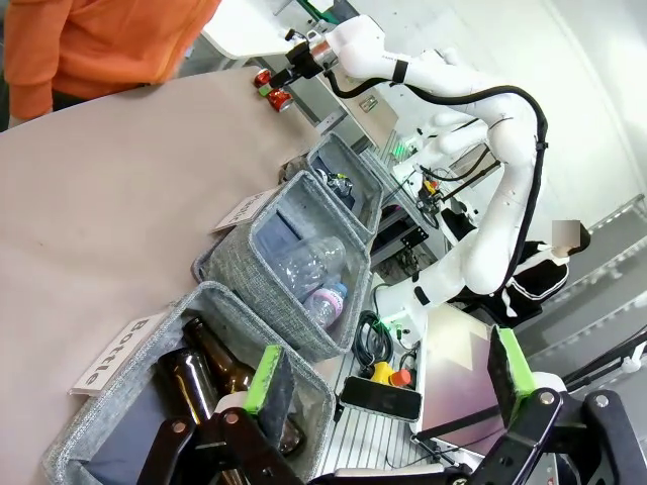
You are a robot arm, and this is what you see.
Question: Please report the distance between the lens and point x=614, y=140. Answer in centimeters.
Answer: 237.2 centimeters

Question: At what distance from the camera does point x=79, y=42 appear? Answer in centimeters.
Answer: 39.3 centimeters

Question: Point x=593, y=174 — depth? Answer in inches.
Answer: 101.8 inches

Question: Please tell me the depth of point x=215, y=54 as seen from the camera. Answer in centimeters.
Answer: 99.3 centimeters

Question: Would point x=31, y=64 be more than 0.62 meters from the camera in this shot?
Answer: No

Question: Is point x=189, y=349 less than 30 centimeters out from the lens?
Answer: No

